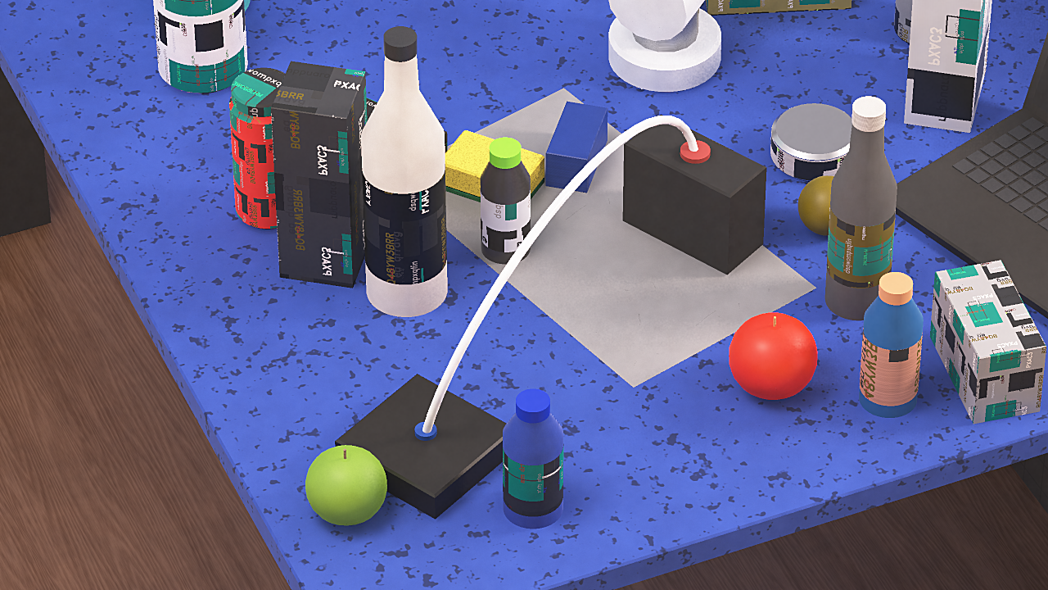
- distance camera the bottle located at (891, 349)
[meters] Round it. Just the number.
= 3.9
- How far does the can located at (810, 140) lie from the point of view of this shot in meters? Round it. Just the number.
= 4.2
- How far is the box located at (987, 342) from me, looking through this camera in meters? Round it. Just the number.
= 4.0
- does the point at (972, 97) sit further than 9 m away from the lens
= no
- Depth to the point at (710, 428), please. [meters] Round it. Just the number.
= 4.0
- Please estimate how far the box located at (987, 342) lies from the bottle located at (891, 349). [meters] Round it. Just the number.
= 0.1
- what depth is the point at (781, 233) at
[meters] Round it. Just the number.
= 4.2
